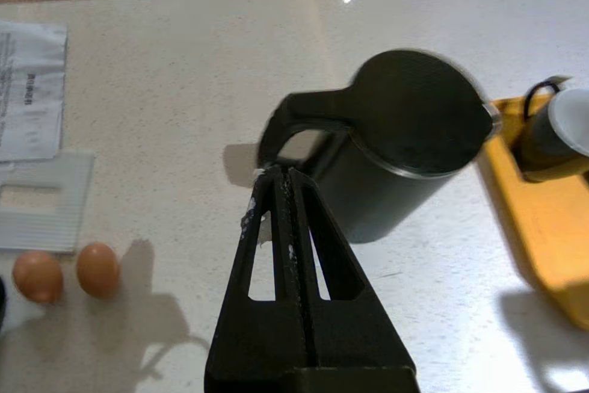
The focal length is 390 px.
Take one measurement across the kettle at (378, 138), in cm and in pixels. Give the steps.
True size ≈ 12.1 cm
Edge pixels: (336, 90), (428, 197)
Size in pixels = sqrt((428 - 336)^2 + (197 - 90)^2) = 141 px
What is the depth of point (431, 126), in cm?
30.3
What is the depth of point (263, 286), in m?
0.428
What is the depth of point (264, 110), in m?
0.514
